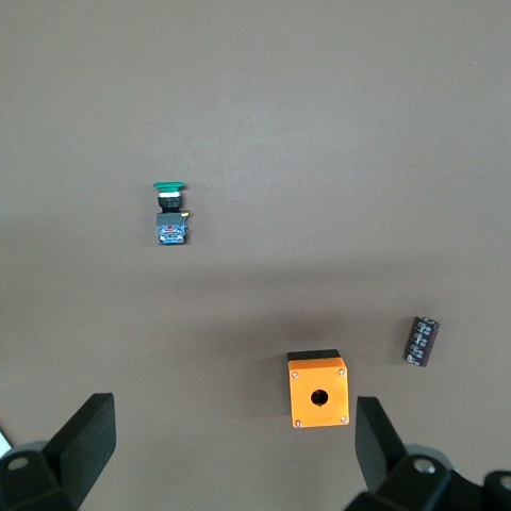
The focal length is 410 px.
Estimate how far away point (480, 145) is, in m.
0.537
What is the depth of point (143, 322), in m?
0.567
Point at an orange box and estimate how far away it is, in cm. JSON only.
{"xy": [317, 391], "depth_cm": 53.1}
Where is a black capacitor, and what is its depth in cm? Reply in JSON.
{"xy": [423, 341], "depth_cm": 55.0}
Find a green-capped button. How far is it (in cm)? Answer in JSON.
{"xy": [170, 213], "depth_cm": 51.9}
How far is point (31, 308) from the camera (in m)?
0.563
